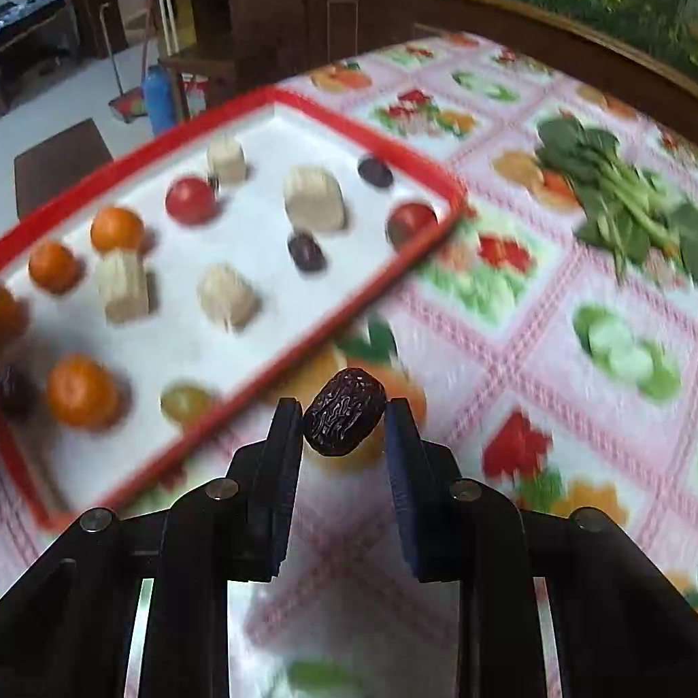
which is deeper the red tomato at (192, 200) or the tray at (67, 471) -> the red tomato
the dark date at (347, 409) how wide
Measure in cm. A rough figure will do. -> 2 cm
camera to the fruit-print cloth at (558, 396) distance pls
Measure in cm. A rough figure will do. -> 19 cm
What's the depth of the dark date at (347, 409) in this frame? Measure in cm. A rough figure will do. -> 11 cm
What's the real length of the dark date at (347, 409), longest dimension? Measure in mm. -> 26 mm
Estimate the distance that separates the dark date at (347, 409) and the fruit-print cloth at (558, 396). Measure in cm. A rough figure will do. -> 14 cm
